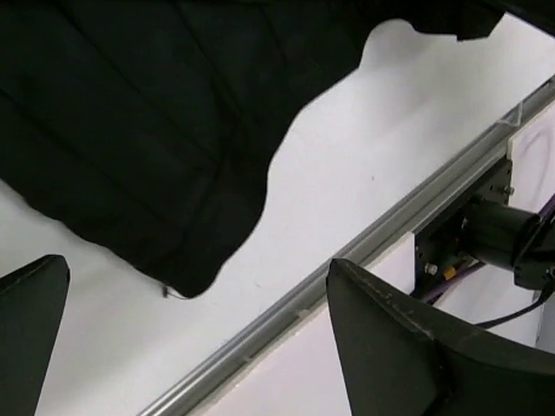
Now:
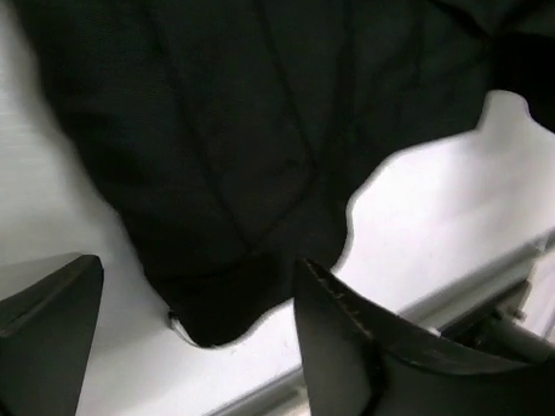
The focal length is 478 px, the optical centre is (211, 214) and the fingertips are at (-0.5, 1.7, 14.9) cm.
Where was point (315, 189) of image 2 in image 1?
[223, 179]
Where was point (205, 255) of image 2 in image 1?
[155, 248]
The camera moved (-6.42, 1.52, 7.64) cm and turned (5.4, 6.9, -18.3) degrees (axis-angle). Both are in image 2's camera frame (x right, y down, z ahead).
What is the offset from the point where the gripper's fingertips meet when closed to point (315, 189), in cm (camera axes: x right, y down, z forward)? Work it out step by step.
In image 1: (223, 179)
Lens distortion: small
Without the rotation = (223, 179) rotated by (-5.4, -6.9, 18.3) degrees = (170, 220)
Disparity in x = 170 − 315 = -145 px
Pixels from centre = 170 − 211 = -41 px
Depth = (focal length × move right − pixels from centre × move ahead) ÷ disparity = (478 × (-6.42) − (-41) × 7.64) ÷ (-145) = (-3068.76 − (-313.24)) ÷ (-145) = -2755.52 ÷ (-145) = 19.0 cm
Right of the camera = (x − centre x) × depth ÷ focal length = (315 − 211) × 19.0 ÷ 478 = 4.1 cm
Down from the camera = (y − centre y) × depth ÷ focal length = (189 − 214) × 19.0 ÷ 478 = -1.0 cm
Offset = (right, down, depth) − fingertips = (4.1, -1.0, 19.0) − (-0.5, 1.7, 14.9) = (4.6, -2.7, 4.1) cm
Would closing now pinch that exact spot? no
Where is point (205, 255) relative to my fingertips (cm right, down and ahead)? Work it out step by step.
In image 1: (155, 248)
Lens distortion: small
Without the rotation = (155, 248) rotated by (-5.4, -6.9, 18.3) degrees = (80, 265)
Disparity in x = 80 − 205 = -125 px
Pixels from centre = 80 − 211 = -131 px
Depth = (focal length × move right − pixels from centre × move ahead) ÷ disparity = (478 × (-6.42) − (-131) × 7.64) ÷ (-125) = (-3068.76 − (-1000.84)) ÷ (-125) = -2067.92 ÷ (-125) = 16.5 cm
Right of the camera = (x − centre x) × depth ÷ focal length = (205 − 211) × 16.5 ÷ 478 = -0.2 cm
Down from the camera = (y − centre y) × depth ÷ focal length = (255 − 214) × 16.5 ÷ 478 = 1.4 cm
Offset = (right, down, depth) − fingertips = (-0.2, 1.4, 16.5) − (-0.5, 1.7, 14.9) = (0.3, -0.3, 1.6) cm
Would closing now pinch that exact spot? maybe
